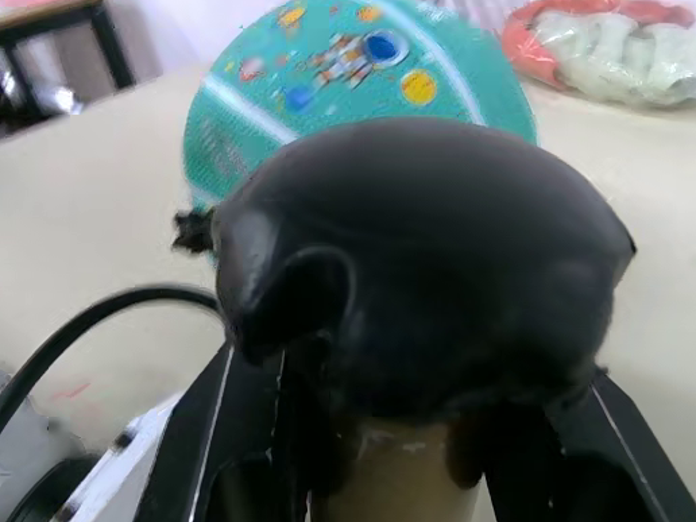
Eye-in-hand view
The point at 265,60 appears at a camera distance of 19.7 centimetres.
Of the point at 565,76 and the point at 216,82, the more distant from the viewpoint is the point at 565,76.
From the lens, the point at 378,491 is about 6.9 centimetres away.
The point at 385,97 lies at roughly 18.3 centimetres from the camera.
The offset in depth of the point at 560,100 relative to the point at 290,23 is 29.9 centimetres.
